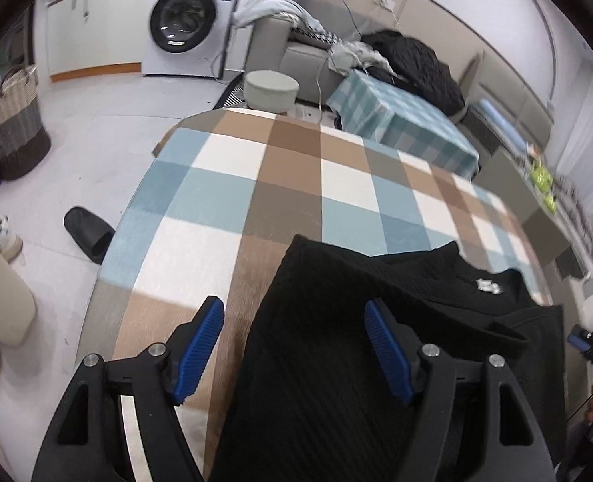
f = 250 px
Does the spot at pixel x=262, y=252 lie farther from the camera than the spot at pixel x=452, y=251?
no

Please estimate how far the spot at pixel x=372, y=136 lies from the spot at pixel x=106, y=327. [centimetres]
~108.3 cm

The spot at pixel x=246, y=196 — depth? [centimetres]
~23.3 cm

Which one is farther, camera-wise: the spot at pixel x=106, y=327 or the spot at pixel x=234, y=166?
the spot at pixel x=234, y=166

Okay, the spot at pixel x=294, y=402 versus the spot at pixel x=372, y=136: which one's closer to the camera?
the spot at pixel x=294, y=402

The spot at pixel x=234, y=166 is how far from the spot at pixel x=246, y=196? [centimetres]
~4.6 cm

